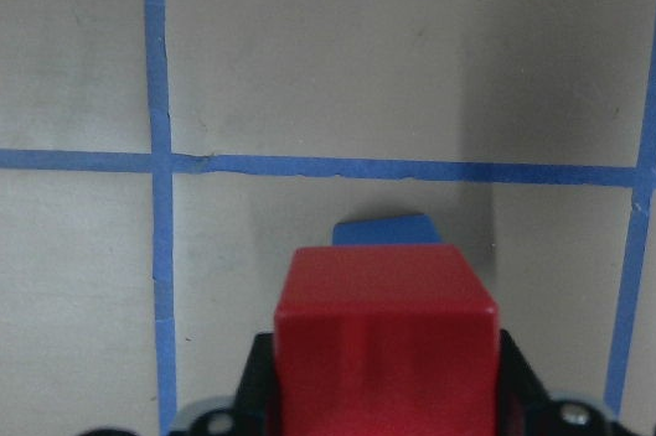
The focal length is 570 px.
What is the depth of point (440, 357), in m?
0.13
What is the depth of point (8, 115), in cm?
27.9
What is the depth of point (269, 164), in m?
0.28
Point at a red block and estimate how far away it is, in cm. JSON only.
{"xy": [388, 331], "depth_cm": 12.8}
